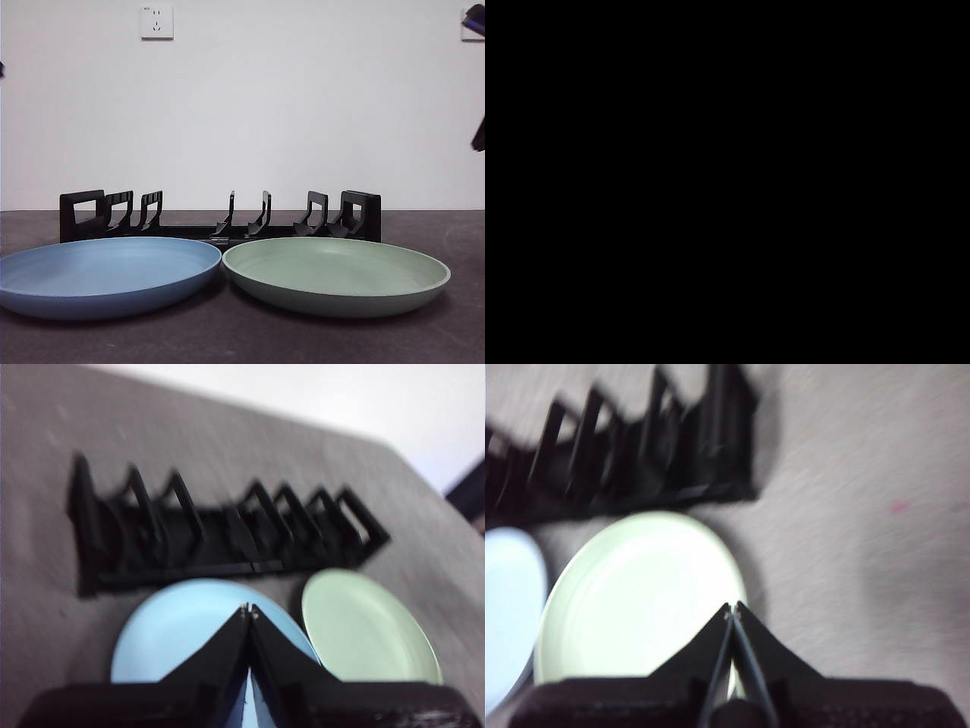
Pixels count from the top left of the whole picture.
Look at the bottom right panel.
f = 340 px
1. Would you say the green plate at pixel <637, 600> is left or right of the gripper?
left
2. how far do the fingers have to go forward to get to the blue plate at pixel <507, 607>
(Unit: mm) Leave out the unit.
212
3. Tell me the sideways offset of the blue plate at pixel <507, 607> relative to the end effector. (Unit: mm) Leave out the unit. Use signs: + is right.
-247
